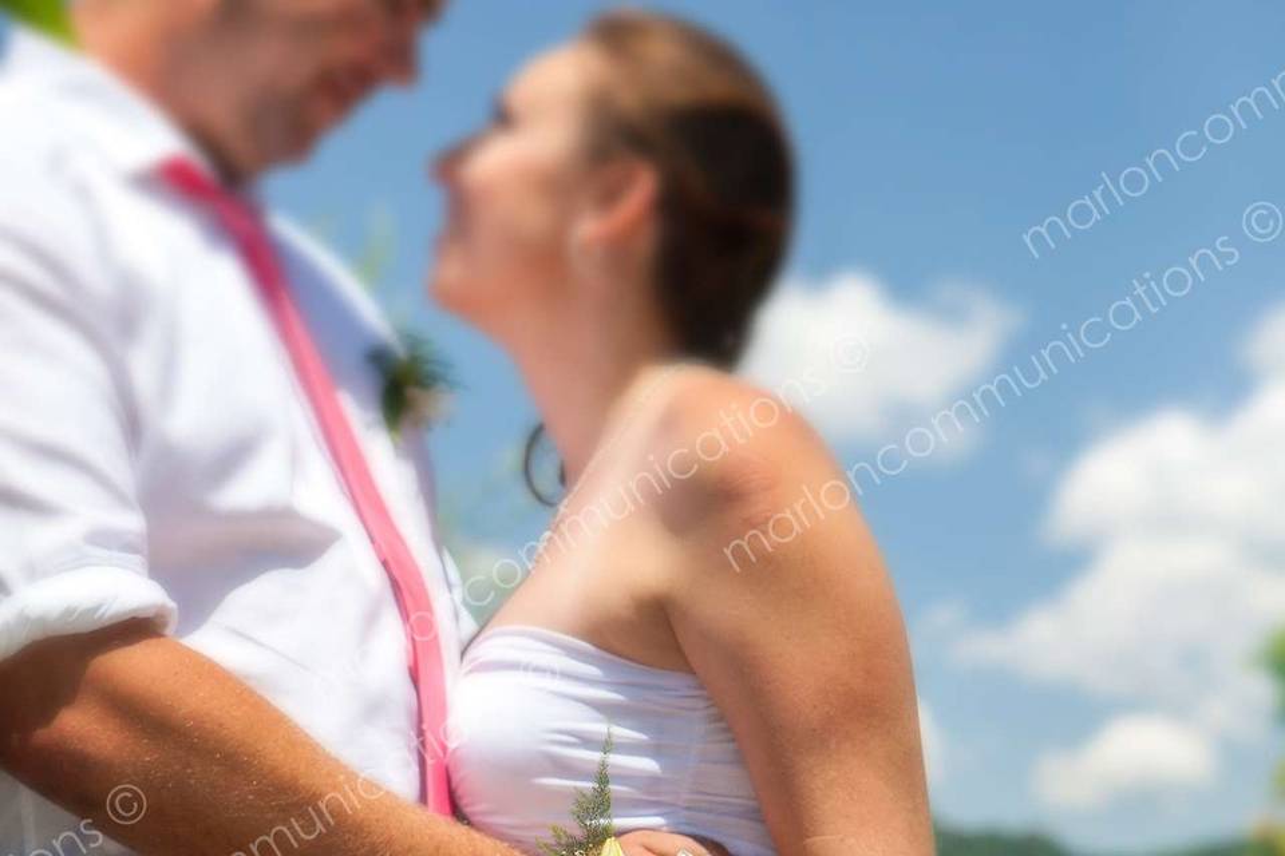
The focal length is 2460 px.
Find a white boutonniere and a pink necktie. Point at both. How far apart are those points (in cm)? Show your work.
White boutonniere: pixel (412, 384), depth ≈ 165.7 cm
Pink necktie: pixel (343, 463), depth ≈ 154.0 cm
Gap across the image ≈ 6.1 cm
Depth gap = 165.7 − 154.0 = 11.7 cm
Total distance = √(gap across the image² + depth gap²) = √(6.1² + 11.7²) = 13.2 cm
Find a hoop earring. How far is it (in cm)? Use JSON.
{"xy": [532, 468], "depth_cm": 177.3}
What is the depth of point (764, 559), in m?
1.538
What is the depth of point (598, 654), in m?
1.570
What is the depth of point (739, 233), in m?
1.699
